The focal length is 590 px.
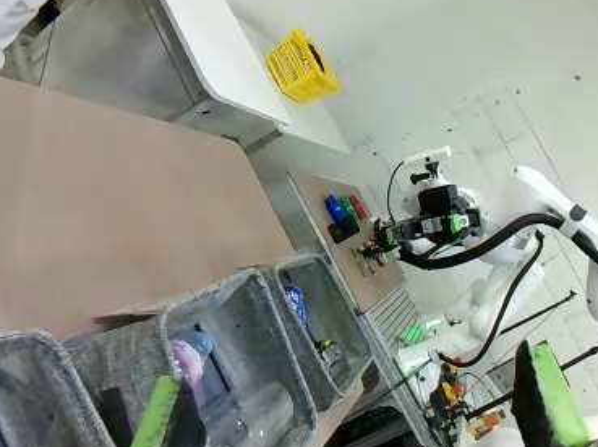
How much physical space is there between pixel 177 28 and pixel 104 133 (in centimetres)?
67.8

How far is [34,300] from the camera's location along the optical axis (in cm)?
51.1

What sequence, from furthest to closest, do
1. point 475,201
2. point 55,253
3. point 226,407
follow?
point 475,201, point 226,407, point 55,253

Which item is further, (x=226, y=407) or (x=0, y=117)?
(x=226, y=407)

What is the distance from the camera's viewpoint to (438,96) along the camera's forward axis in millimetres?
3710

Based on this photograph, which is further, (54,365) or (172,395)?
(54,365)

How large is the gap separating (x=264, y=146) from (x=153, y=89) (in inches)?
61.19

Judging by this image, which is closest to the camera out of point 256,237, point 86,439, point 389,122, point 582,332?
point 86,439

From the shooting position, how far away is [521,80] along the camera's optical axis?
3.542 metres

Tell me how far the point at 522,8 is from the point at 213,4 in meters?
2.567

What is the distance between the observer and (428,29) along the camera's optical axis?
369.7 cm

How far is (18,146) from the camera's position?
59.2 cm

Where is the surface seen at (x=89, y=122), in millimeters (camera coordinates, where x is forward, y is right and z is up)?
(758, -285, 137)

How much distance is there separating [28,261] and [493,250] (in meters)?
0.738

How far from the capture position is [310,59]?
2.483m

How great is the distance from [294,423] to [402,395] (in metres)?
1.490

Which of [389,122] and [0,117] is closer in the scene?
[0,117]

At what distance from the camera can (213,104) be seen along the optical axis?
144.2 centimetres

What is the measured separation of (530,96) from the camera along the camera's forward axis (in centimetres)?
353.0

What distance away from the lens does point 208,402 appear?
665 mm

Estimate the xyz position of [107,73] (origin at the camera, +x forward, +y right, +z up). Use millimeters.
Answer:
(2184, -756, 587)

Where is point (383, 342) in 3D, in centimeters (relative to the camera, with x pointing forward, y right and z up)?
(216.3, 31.5, -44.8)

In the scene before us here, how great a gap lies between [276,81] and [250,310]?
1.929 meters
